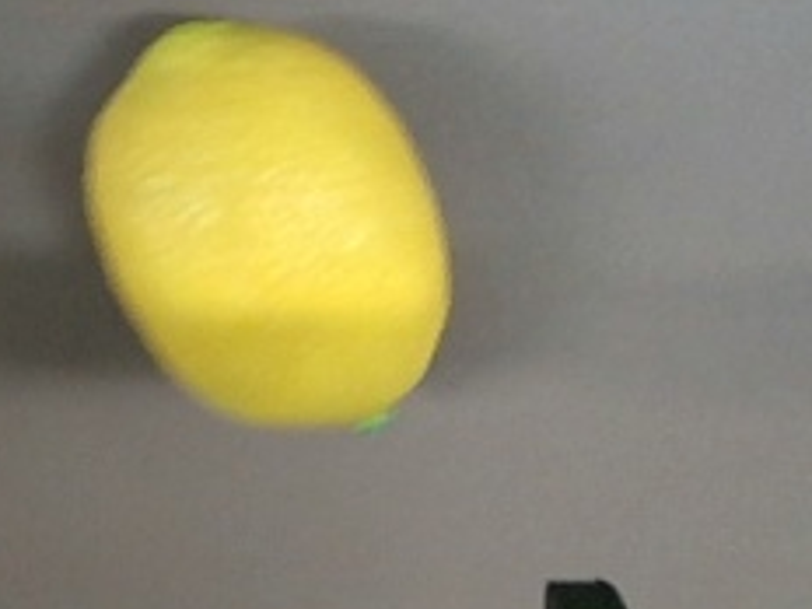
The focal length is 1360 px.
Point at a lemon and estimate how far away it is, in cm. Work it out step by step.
Location: (271, 222)
Opposite edges: (267, 29), (267, 425)
Apparent span = 425 − 29 = 396 px
Real span ≈ 7.5 cm
Depth = focal length × real span / apparent span = 1360 × 7.5 / 396 = 25.8 cm
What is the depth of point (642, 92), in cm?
28.4
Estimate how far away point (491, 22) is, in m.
0.282
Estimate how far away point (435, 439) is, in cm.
30.0
